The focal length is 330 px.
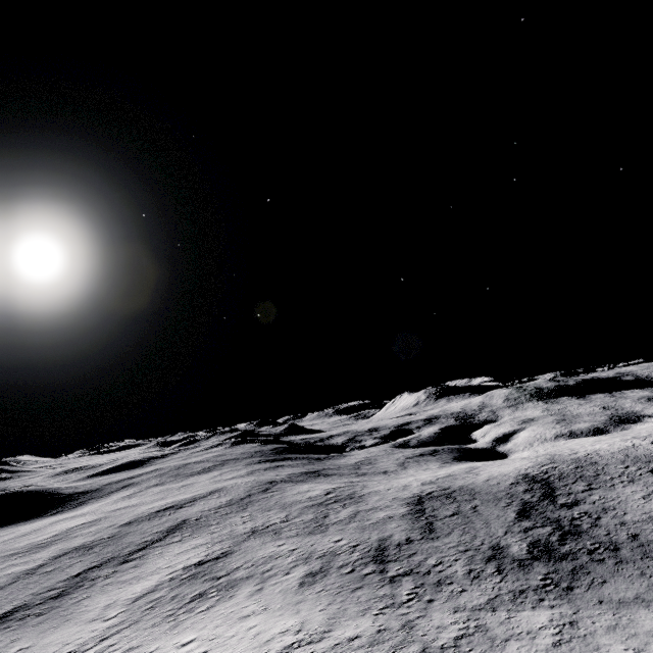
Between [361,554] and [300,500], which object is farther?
[300,500]

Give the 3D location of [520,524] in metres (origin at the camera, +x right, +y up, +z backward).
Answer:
(22.49, -22.96, -37.78)

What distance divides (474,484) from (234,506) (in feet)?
149

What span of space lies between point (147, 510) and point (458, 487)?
68.4m

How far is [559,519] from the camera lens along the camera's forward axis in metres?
37.7

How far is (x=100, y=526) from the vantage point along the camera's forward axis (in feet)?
229

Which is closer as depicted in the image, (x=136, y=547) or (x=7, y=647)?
(x=7, y=647)

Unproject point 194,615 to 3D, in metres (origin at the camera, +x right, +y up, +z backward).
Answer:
(-12.11, -26.51, -29.92)

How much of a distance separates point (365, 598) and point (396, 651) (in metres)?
7.93

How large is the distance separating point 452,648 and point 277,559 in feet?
79.5

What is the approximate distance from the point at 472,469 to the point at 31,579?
7799 cm

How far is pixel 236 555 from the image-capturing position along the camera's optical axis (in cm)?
4225

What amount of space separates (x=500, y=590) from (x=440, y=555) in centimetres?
756

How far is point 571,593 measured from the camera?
25.3m

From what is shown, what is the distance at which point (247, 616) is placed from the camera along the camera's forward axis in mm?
27438

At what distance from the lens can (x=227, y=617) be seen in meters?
28.0

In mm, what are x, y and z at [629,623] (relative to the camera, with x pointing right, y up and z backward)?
(19675, -19343, -21234)

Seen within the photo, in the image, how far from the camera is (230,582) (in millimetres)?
35250

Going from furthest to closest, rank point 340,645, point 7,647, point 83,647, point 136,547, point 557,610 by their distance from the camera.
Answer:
point 136,547 > point 7,647 > point 83,647 > point 557,610 > point 340,645

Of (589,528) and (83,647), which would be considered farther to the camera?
(589,528)

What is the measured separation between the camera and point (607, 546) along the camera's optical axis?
31.2m

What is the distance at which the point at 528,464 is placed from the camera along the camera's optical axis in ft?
200

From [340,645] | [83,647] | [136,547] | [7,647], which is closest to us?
[340,645]
